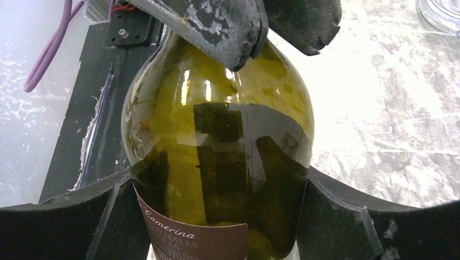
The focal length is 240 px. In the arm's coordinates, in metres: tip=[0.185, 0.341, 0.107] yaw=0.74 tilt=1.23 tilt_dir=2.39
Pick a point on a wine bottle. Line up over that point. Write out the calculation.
Wine bottle: pixel (217, 125)
Going straight down, the gripper lands at: (225, 158)
Gap right in the picture: about 0.021 m (as if seen from straight overhead; perspective puts the point's pixel left of the landing spot)
Gap up in the picture: about -0.011 m (as if seen from straight overhead; perspective puts the point's pixel above the landing spot)
Picture right, in the arm's axes = (cos(yaw), sin(yaw)) = (cos(0.74), sin(0.74)) = (0.738, 0.674)
Picture up, in the arm's axes = (-sin(yaw), cos(yaw)) = (-0.674, 0.738)
Move = gap right * picture right + gap up * picture up = 0.021 * (0.738, 0.674) + (-0.011) * (-0.674, 0.738) = (0.023, 0.006) m
Target = tip + move = (0.185, 0.341) + (0.023, 0.006) = (0.208, 0.347) m
Distance to move = sqrt(0.023^2 + 0.006^2) = 0.024 m
Lined up before the move (within 0.02 m)? 0.024 >= 0.02, so no
